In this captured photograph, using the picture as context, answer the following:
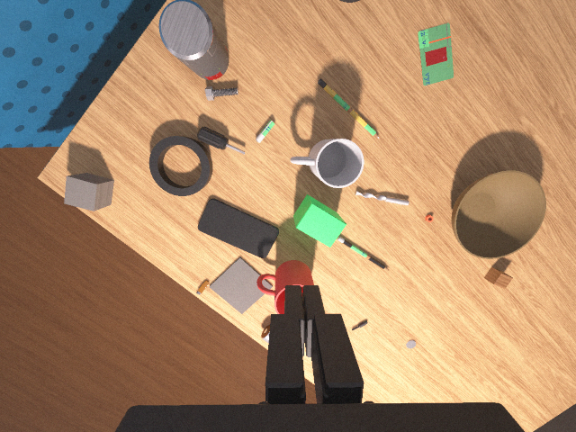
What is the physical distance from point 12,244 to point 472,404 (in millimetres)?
2129

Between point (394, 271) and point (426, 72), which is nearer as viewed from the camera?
point (426, 72)

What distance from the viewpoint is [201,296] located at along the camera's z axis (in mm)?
562

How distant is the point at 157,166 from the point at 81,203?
14.1 centimetres

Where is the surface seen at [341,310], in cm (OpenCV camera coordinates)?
(11.9, 21.1, 58.5)

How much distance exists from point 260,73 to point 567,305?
2.740 feet

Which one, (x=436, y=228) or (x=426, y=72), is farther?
(x=436, y=228)

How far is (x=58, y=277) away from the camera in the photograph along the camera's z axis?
154.2 cm

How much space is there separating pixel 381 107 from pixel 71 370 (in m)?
2.35

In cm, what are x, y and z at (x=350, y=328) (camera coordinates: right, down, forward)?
(14.2, 25.4, 59.8)

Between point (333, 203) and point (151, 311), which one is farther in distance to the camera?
point (151, 311)

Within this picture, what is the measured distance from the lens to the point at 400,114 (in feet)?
1.56

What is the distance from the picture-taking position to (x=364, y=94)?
1.525 feet

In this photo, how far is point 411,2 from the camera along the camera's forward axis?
43.0cm

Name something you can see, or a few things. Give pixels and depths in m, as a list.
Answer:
- block [319, 220]: 0.444 m
- can [193, 39]: 0.327 m
- battery [265, 131]: 0.466 m
- mug [334, 162]: 0.491 m
- phone [238, 229]: 0.515 m
- screwdriver [215, 139]: 0.453 m

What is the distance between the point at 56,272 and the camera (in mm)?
1532

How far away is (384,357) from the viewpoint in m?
0.62

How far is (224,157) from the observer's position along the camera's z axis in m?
0.48
